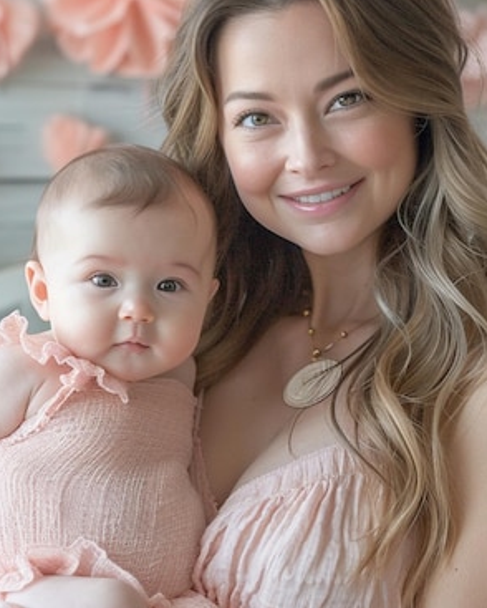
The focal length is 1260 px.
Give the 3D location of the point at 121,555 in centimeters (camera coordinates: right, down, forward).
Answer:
(-11, 22, 112)

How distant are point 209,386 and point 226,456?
0.11 m

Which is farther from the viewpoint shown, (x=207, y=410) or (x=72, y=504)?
(x=207, y=410)

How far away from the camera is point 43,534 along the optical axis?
43.9 inches

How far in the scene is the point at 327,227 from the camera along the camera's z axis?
4.10 feet

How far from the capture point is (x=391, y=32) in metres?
1.21

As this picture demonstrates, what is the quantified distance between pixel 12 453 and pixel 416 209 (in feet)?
1.58

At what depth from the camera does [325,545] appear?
1147 millimetres

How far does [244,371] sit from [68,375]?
29 centimetres

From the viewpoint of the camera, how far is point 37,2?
209 centimetres

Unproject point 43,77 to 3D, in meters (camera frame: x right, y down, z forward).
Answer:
(-0.33, -0.38, 2.12)

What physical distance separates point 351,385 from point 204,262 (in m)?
0.19

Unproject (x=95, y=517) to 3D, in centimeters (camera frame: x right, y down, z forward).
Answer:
(-13, 19, 113)

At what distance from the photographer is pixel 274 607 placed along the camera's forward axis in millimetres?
1137

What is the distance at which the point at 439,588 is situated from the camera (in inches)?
44.0

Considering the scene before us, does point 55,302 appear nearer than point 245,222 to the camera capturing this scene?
Yes

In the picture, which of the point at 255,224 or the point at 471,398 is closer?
the point at 471,398

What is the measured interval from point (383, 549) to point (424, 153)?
0.42 m

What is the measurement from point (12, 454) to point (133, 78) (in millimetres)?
1155

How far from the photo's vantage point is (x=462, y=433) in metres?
1.17

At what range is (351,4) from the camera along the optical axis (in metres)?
1.19
